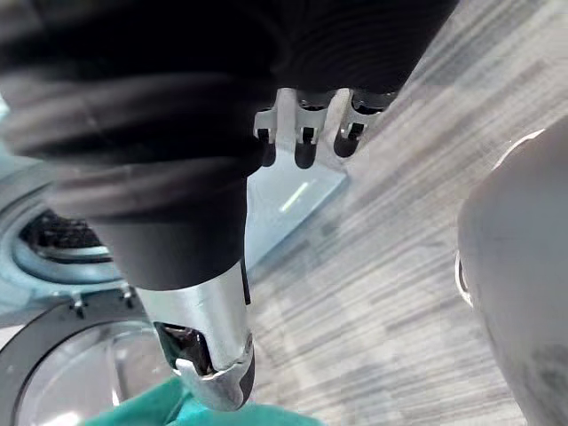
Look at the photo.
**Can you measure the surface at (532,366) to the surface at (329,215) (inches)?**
23.1 inches

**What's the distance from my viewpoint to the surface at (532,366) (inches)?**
5.1 inches

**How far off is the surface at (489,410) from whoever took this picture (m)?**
0.497 meters

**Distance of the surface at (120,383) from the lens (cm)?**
40.9 centimeters

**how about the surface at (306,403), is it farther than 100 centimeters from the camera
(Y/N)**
N

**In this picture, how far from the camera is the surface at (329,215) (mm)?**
709 millimeters

